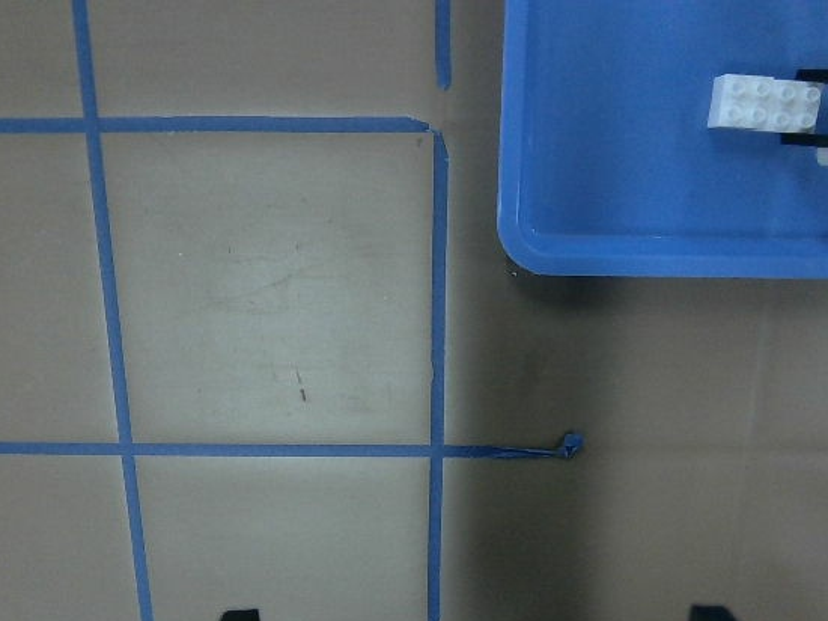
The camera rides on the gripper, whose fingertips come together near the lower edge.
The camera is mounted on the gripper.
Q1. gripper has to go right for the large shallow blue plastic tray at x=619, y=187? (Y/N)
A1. Y

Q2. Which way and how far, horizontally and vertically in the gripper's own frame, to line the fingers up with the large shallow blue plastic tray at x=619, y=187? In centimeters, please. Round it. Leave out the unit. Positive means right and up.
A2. 12, 14

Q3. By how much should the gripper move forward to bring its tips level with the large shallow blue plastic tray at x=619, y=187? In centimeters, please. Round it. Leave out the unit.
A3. 34

